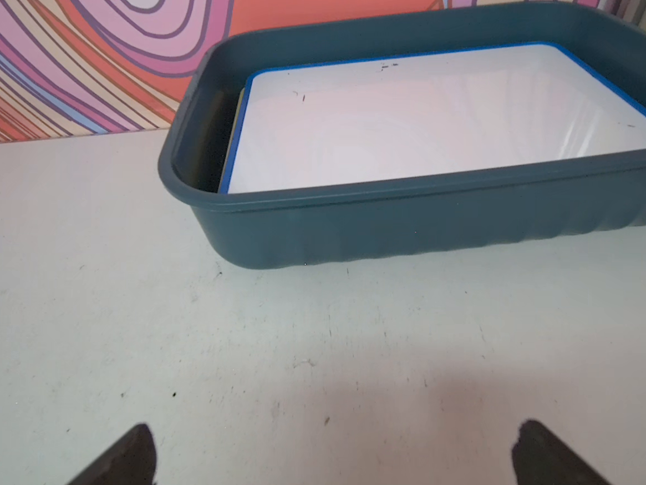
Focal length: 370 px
Input: Calculate the tool-frame translation, excluding approach, that aligns the gripper with the whiteboard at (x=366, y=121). Answer in inches. Roughly is fine. Reply in plain English.
Output: 1 inch right and 1 inch up in the gripper frame.
Input: Determine if the end effector, advanced 20 inches along its pointing direction, would still be short of the whiteboard.
Output: No.
